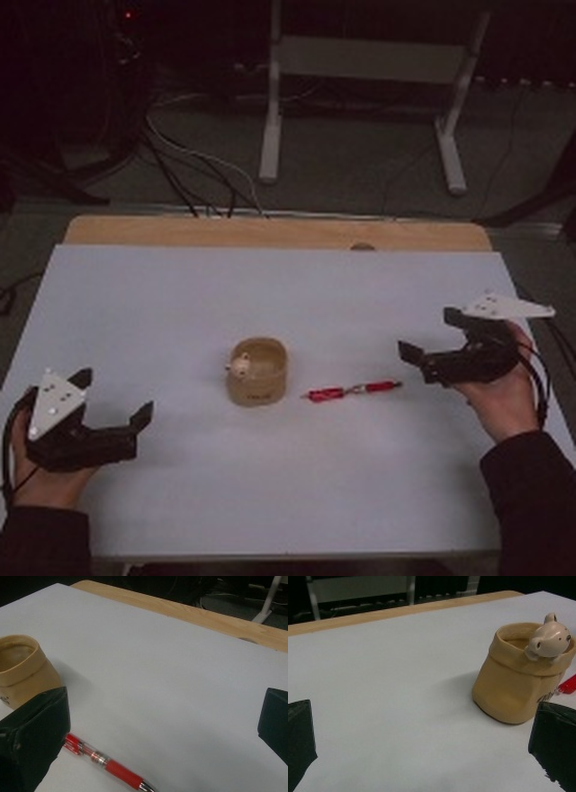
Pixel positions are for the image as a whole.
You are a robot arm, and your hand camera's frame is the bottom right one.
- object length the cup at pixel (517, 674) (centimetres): 10.4
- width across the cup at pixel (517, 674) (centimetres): 7.2
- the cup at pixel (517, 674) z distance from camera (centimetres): 19.8
